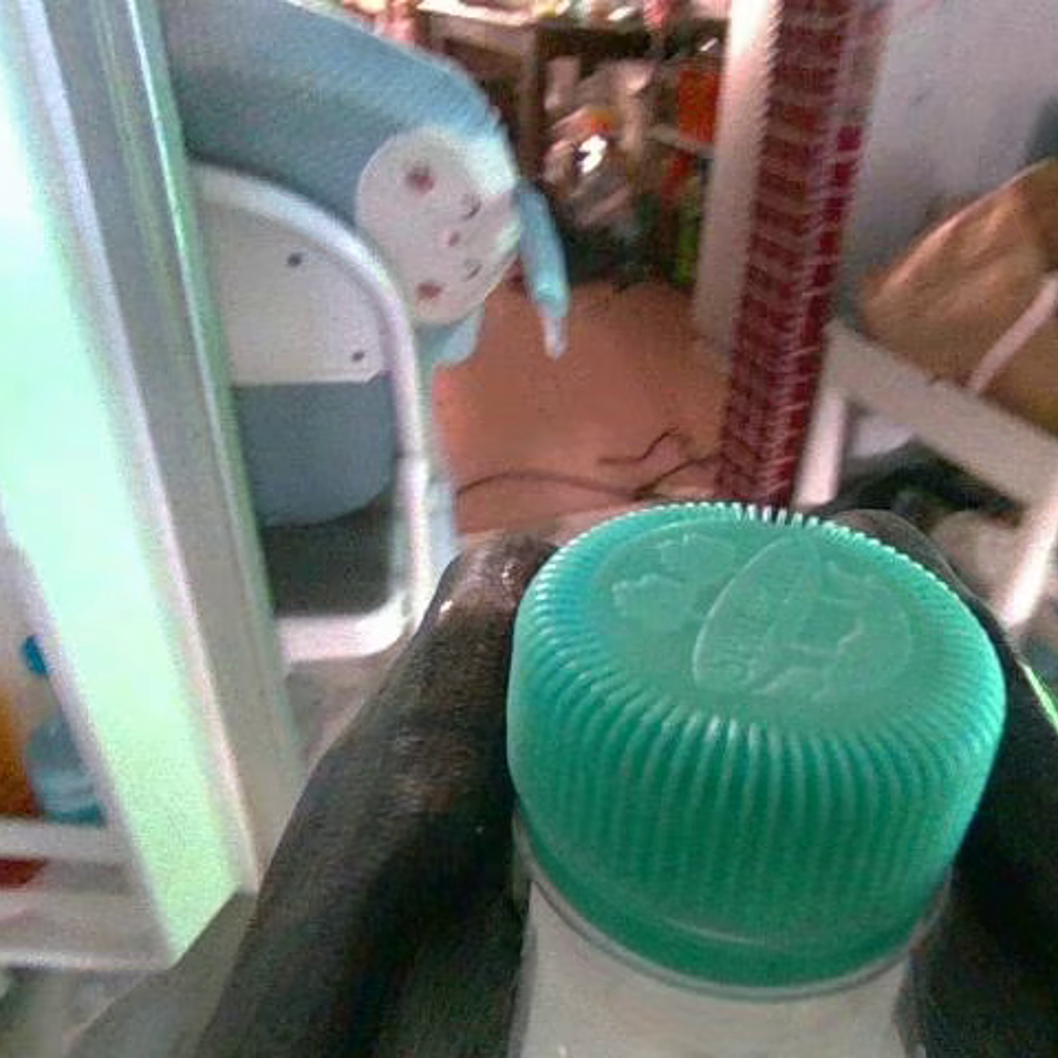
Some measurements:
Query: Pretend the robot grabs the green ribbed cap seen at (754, 704) and brings it to the bottle. Does the gripper carry it left or right in the frame?
A: right
B: left
Result: B
Query: Which is it for the green ribbed cap seen at (754, 704) to reach the bottle: farther from the camera, or closer to it?
A: farther
B: closer
Result: A
